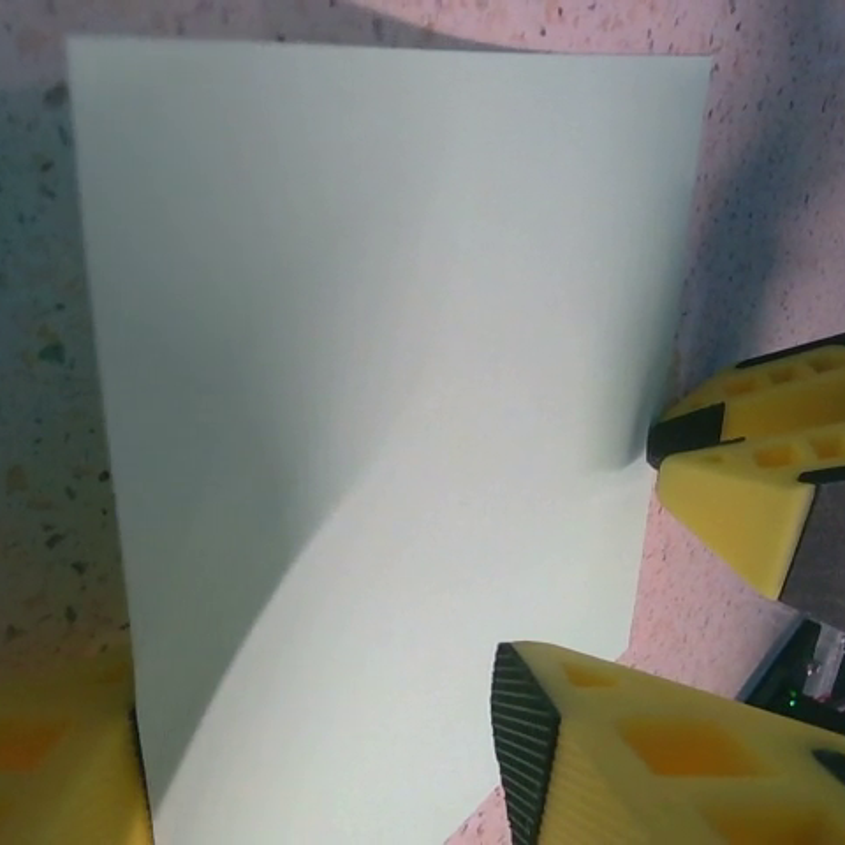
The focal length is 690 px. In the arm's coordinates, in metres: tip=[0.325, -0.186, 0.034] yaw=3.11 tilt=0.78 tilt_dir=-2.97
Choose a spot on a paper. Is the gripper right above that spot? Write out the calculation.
Paper: pixel (384, 271)
Spot straight below the gripper: (254, 609)
Gap right in the picture ≈ 0.028 m
Gap up in the picture ≈ 0.050 m
Picture right, in the arm's axes = (cos(yaw), sin(yaw)) = (cos(3.11), sin(3.11)) = (-1.000, 0.032)
Picture up, in the arm's axes = (-sin(yaw), cos(yaw)) = (-0.032, -1.000)
Move = gap right * picture right + gap up * picture up = 0.028 * (-1.000, 0.032) + 0.050 * (-0.032, -1.000) = (-0.030, -0.049) m
Target = tip + move = (0.325, -0.186) + (-0.030, -0.049) = (0.295, -0.235) m
Length of the move = sqrt((-0.030)^2 + (-0.049)^2) = 0.057 m
Lined up (within 0.02 m)? 0.057 >= 0.02, so no
